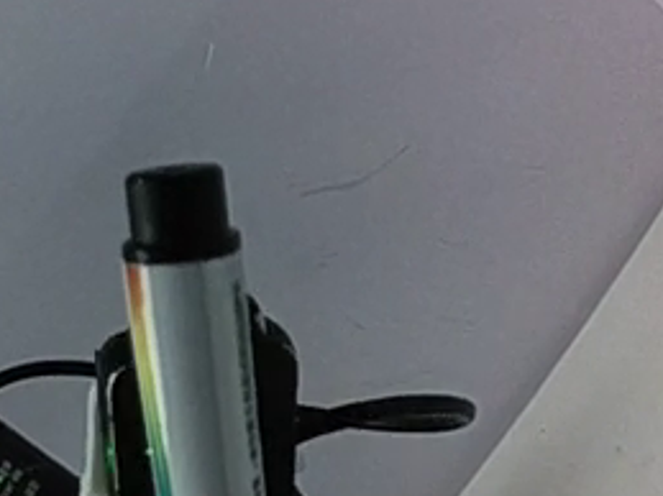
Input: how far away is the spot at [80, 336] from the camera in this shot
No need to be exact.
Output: 31 inches.
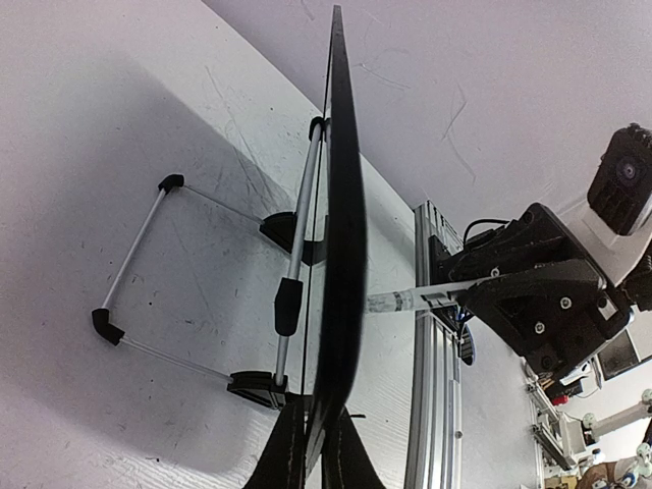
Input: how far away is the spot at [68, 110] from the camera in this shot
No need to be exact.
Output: 9 inches.
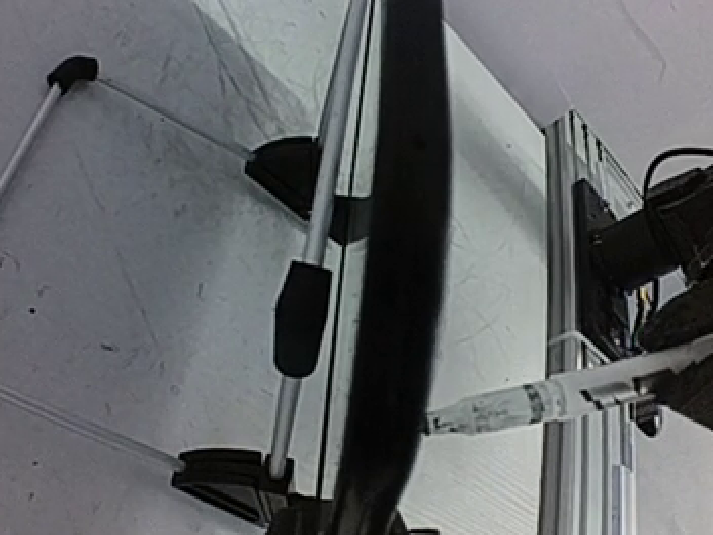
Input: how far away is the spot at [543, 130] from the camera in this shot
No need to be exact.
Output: 28 inches.
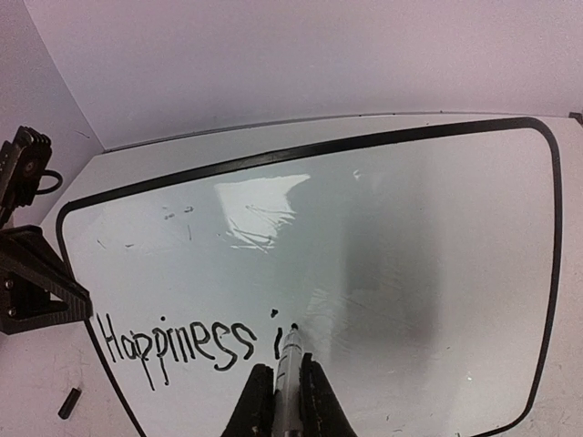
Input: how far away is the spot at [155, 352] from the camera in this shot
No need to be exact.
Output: 7 inches.
